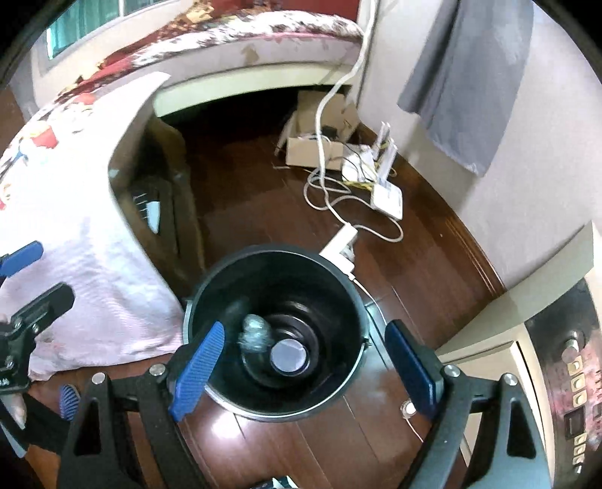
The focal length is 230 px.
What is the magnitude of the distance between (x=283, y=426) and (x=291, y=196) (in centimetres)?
65.1

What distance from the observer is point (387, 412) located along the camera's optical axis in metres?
0.425

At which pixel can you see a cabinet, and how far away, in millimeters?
[489,331], 312 millimeters

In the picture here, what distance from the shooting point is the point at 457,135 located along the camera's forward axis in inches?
14.45

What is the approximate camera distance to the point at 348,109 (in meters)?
0.777

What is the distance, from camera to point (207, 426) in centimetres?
38.7

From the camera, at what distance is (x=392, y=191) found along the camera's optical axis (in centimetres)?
72.1

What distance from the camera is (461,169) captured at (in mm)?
553

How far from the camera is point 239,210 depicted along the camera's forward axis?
0.684m

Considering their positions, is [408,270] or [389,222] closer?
[408,270]

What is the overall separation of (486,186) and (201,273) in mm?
798

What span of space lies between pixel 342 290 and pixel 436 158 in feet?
2.066

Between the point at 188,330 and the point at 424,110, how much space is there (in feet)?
2.283

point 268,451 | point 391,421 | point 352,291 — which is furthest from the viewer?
point 391,421

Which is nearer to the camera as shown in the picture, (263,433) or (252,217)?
(263,433)

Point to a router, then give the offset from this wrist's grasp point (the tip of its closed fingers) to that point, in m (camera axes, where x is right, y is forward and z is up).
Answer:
(388, 196), offset (0.277, 0.573, 0.244)

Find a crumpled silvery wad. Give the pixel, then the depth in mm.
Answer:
[256,333], 456 mm

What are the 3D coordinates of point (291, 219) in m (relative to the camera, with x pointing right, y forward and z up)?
(-0.035, 0.679, 0.119)

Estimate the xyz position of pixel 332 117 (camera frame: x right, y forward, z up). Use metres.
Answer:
(0.127, 0.844, 0.602)

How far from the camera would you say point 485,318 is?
1.437 ft
